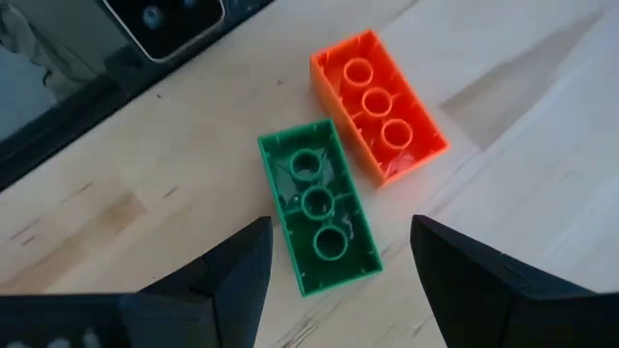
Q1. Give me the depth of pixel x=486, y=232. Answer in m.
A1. About 0.144 m.

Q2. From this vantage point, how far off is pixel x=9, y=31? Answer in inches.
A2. About 6.3 in.

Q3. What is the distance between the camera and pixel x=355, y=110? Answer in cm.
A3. About 14.1 cm.

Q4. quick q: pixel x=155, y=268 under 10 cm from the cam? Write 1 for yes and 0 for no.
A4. 0

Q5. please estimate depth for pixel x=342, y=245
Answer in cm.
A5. About 12.2 cm.

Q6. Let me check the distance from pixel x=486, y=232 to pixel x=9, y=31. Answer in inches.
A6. About 10.1 in.

